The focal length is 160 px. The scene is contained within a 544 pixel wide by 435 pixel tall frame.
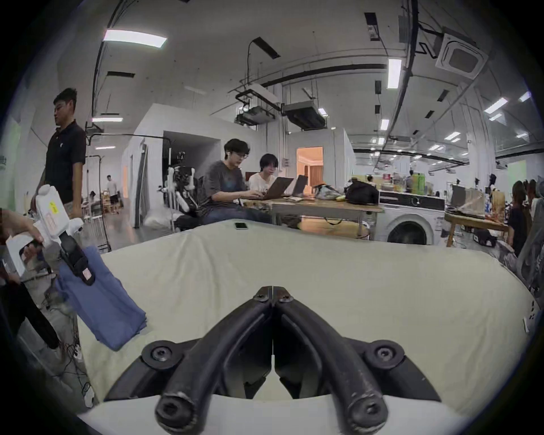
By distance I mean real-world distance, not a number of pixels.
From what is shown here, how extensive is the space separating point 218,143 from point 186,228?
11.092 ft

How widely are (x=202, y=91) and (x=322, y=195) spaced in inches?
238.94

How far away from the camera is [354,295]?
0.365 meters

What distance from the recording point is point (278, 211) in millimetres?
1426

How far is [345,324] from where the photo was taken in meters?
0.270

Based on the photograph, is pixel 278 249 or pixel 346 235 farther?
pixel 346 235

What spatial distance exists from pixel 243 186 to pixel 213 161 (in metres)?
3.941

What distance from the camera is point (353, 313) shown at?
0.982ft

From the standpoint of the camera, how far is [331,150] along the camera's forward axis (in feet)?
18.022

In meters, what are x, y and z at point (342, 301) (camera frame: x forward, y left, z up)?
(0.347, -0.178, -0.212)

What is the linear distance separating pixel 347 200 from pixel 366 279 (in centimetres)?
84.2

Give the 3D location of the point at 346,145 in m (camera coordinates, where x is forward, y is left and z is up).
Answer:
(5.503, -2.915, 2.842)

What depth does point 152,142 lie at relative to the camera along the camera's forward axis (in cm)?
284.6

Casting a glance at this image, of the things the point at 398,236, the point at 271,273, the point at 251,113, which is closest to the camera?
the point at 271,273

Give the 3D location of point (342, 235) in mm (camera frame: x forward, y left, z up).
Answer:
(1286, -606, -152)

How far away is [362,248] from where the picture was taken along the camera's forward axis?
0.695m

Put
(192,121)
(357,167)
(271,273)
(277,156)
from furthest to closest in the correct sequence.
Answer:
(357,167), (277,156), (192,121), (271,273)

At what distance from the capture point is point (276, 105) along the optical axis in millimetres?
4774

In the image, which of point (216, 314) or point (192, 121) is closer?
point (216, 314)

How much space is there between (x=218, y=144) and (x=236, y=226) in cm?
462.4

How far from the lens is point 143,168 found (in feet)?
9.079

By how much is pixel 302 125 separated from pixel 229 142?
5.033m

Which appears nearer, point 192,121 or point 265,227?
point 265,227
